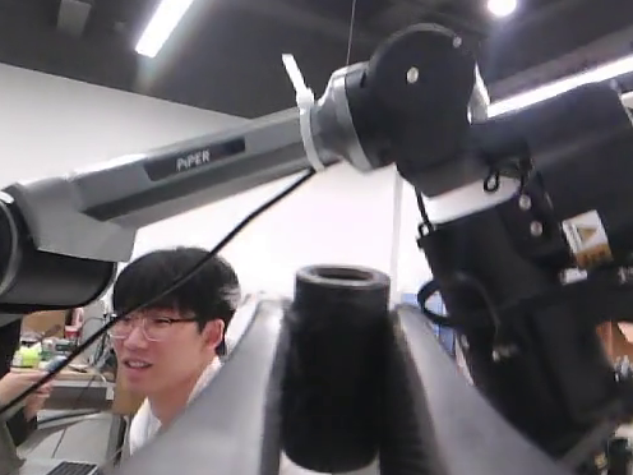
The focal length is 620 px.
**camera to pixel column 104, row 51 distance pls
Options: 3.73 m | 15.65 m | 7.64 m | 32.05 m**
3.73 m

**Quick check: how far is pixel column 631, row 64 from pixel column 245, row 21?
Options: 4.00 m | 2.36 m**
2.36 m

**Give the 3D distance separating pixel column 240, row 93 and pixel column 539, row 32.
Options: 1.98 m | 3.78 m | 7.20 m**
1.98 m

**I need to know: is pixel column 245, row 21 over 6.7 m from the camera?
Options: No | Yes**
No

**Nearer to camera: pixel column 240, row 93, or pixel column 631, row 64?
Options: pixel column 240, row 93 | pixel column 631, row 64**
pixel column 631, row 64

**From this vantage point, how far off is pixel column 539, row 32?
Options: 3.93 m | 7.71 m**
3.93 m

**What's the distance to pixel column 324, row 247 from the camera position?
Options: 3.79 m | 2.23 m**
3.79 m

